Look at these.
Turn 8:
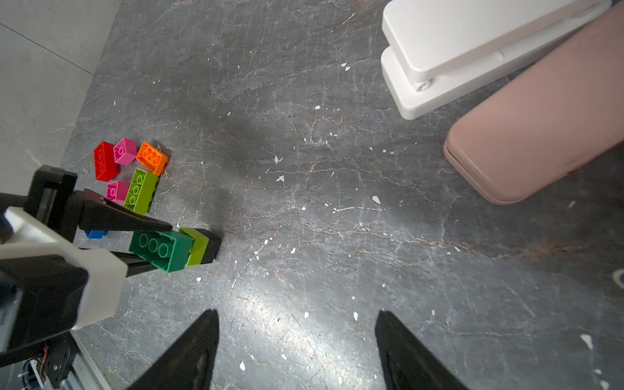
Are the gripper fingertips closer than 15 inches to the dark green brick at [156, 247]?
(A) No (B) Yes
B
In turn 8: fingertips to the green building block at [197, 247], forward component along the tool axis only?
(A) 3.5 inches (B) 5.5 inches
B
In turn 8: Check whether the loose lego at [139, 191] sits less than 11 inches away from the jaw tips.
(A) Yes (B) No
B
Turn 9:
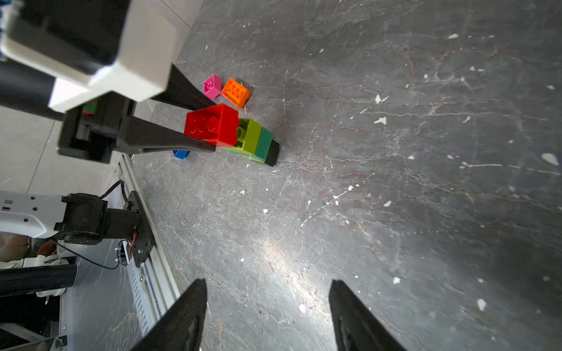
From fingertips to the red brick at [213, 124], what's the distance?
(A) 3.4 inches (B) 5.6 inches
B
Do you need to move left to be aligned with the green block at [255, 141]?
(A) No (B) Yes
B
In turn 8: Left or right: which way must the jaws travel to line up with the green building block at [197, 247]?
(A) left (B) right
A
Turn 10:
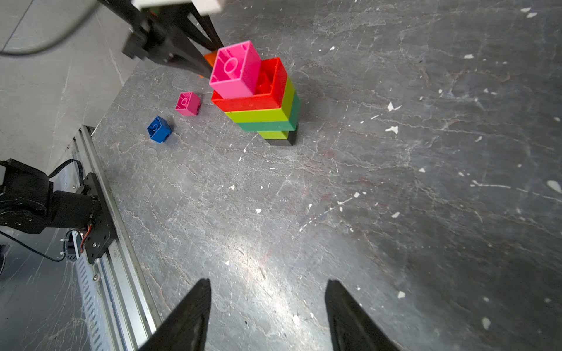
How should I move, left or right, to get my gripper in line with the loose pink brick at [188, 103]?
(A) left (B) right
A
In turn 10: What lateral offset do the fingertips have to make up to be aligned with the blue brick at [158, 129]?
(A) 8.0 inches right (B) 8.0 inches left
B
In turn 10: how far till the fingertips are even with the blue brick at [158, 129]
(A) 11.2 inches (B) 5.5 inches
A
